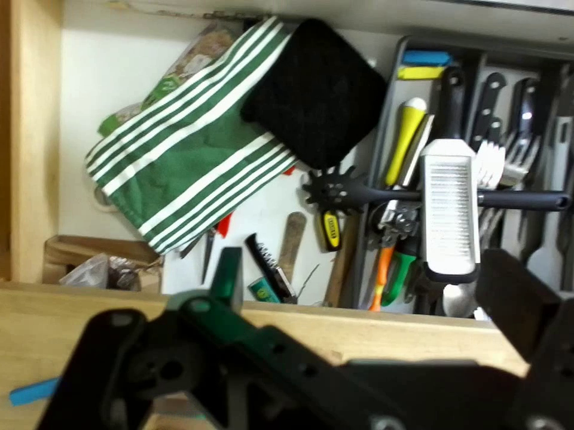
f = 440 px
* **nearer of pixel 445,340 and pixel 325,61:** Pixel 445,340
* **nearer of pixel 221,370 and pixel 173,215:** Pixel 221,370
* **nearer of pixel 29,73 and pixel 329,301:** Pixel 29,73
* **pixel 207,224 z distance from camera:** 567 mm
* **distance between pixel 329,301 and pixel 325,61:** 325 mm
